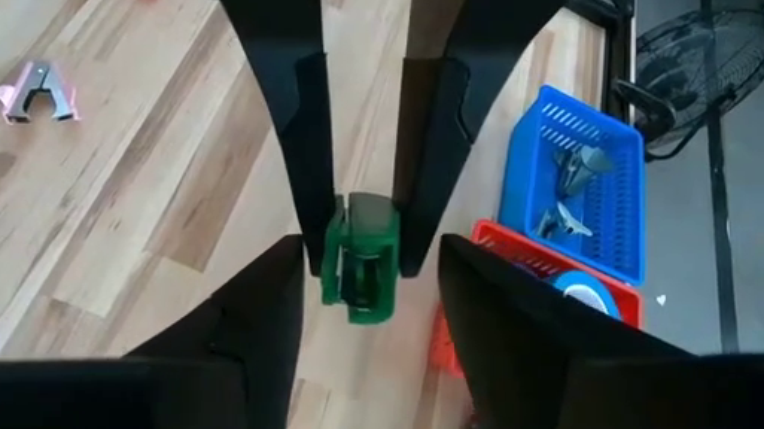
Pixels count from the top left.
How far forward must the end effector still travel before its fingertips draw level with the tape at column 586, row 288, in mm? 191 mm.
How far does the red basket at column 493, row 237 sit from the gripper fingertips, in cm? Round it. 28 cm.
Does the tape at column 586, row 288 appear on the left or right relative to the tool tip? Right.
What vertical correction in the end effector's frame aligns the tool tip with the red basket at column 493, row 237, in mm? Down: 119 mm.
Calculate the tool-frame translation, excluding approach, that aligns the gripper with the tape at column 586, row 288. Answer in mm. Right: 168 mm; down: 141 mm.
